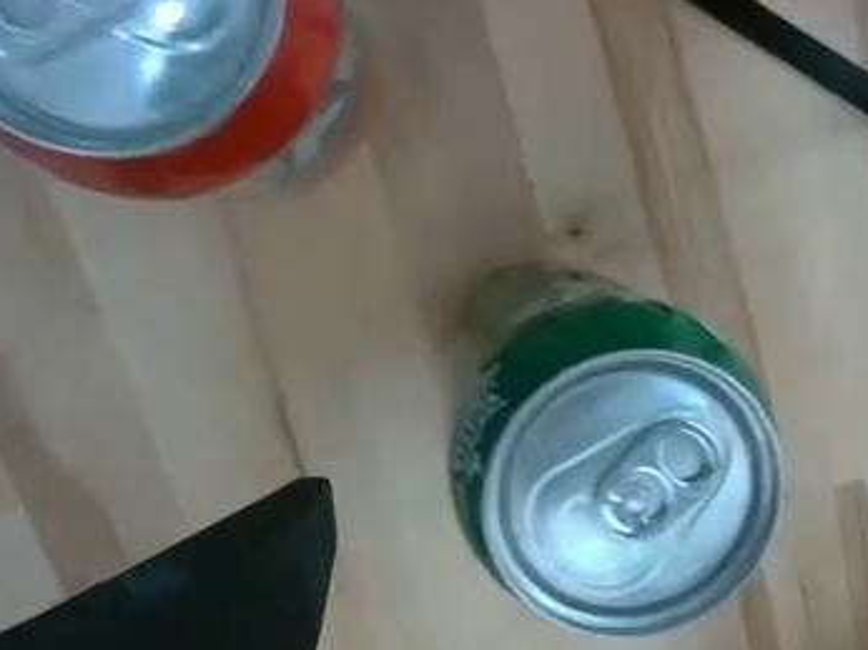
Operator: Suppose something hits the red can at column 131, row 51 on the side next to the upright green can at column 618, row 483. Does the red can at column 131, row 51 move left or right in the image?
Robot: left
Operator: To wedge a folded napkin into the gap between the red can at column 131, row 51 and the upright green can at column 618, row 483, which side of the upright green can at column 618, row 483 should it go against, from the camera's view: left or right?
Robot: left
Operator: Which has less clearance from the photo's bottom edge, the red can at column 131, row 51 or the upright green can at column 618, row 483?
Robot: the upright green can
